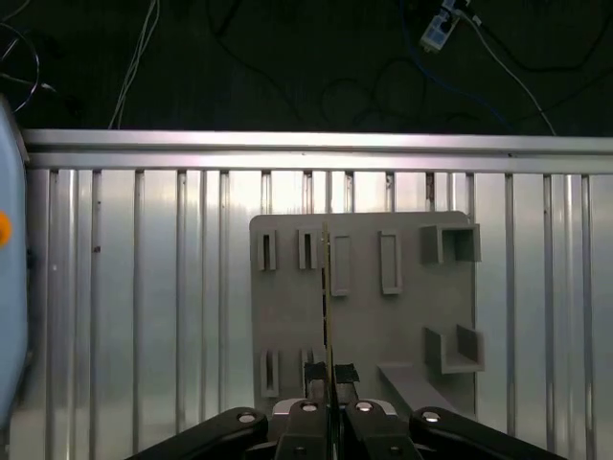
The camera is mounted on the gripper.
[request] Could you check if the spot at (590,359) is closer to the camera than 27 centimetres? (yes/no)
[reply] no
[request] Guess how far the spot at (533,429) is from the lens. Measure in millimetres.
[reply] around 365 millimetres
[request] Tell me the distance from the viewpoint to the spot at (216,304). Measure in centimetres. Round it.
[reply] around 36 centimetres
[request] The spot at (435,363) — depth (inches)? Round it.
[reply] around 13 inches
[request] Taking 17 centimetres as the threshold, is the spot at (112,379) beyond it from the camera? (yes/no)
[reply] yes
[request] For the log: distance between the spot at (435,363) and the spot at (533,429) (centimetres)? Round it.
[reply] around 14 centimetres
